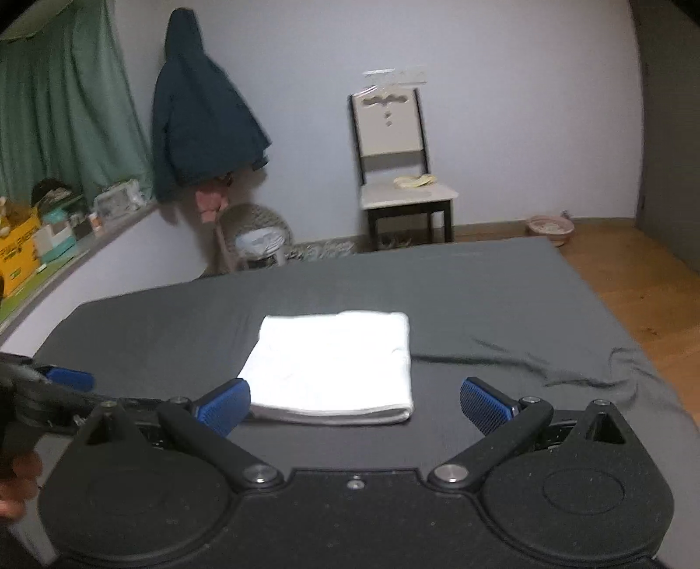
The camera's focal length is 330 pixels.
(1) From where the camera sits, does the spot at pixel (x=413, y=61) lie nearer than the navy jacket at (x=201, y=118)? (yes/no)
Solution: no
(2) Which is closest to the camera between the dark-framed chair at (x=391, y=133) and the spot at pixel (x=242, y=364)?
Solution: The closer one is the spot at pixel (x=242, y=364).
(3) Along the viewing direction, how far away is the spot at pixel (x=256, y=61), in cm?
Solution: The depth is 140 cm.
